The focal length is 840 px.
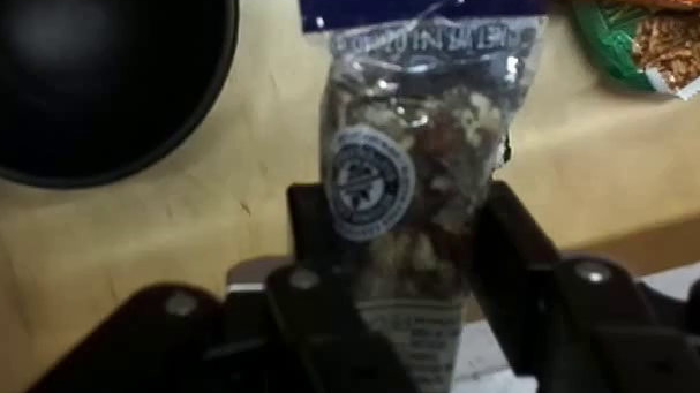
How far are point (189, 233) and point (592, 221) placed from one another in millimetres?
171

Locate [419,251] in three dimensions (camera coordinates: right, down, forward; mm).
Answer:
(12, 10, 151)

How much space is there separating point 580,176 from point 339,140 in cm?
24.7

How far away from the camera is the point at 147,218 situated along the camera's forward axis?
35.0 cm

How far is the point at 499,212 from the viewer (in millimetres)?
151

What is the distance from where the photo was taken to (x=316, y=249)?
0.489ft

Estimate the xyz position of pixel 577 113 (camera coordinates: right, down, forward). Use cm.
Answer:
(9.4, -3.5, 36.6)

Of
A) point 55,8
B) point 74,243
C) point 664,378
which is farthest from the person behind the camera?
point 74,243

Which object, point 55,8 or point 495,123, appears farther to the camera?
point 55,8

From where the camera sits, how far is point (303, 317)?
0.381ft

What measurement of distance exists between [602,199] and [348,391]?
300 millimetres

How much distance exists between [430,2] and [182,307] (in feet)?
0.209

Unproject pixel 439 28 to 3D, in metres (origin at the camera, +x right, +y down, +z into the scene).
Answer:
(0.015, -0.028, 0.140)

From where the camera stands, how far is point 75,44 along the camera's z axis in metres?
0.321

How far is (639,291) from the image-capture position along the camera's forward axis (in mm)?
128

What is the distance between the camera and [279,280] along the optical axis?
0.129m

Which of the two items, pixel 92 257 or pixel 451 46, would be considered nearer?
pixel 451 46

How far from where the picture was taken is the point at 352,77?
0.141 metres

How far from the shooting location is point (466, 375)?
21.7 cm

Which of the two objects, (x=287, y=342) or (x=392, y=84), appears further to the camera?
(x=392, y=84)

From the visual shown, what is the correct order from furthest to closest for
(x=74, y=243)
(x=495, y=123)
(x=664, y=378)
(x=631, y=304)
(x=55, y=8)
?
(x=74, y=243) > (x=55, y=8) > (x=495, y=123) > (x=631, y=304) > (x=664, y=378)

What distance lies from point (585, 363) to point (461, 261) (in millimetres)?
47

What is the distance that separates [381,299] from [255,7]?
21.6 cm
